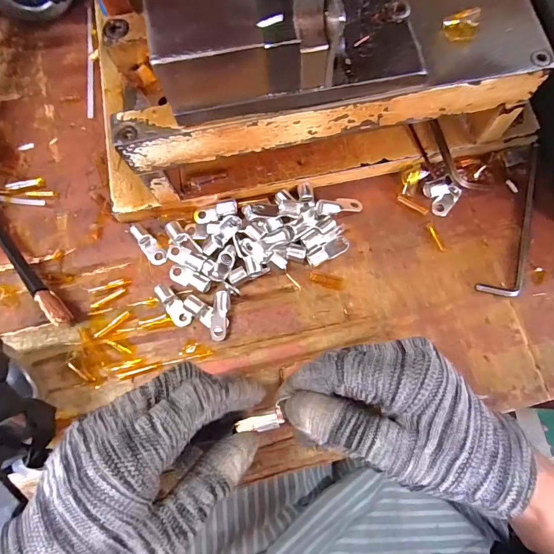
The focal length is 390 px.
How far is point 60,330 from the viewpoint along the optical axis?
27.0 cm

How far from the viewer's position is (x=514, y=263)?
0.261 m

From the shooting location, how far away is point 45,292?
26.2 cm

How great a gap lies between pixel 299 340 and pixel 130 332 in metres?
0.112

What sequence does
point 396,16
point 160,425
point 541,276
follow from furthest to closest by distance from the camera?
1. point 541,276
2. point 396,16
3. point 160,425

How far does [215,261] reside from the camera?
267 millimetres

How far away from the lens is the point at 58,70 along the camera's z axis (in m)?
0.332

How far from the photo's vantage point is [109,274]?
27.9 cm

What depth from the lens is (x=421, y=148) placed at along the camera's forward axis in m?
0.273

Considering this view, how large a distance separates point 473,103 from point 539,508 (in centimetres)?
21.8

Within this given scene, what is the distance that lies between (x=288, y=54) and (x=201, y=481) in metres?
0.195

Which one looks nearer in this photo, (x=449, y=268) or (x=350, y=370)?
(x=350, y=370)

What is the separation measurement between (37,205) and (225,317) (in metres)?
0.162

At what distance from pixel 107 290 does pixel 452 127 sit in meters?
0.269

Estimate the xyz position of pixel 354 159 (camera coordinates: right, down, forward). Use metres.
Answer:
(0.055, -0.083, 0.274)

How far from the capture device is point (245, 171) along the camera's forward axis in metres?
0.276

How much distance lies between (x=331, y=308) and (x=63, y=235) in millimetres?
198

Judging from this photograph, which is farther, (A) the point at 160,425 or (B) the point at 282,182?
(B) the point at 282,182

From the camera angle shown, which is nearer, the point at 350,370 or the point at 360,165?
the point at 350,370

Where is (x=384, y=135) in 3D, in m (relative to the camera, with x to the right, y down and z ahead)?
(0.077, -0.101, 0.278)

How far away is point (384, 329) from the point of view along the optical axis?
25.5cm

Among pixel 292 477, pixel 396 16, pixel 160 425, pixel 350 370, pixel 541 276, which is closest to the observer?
pixel 160 425

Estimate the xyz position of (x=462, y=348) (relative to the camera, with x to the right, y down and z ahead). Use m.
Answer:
(0.122, 0.047, 0.250)
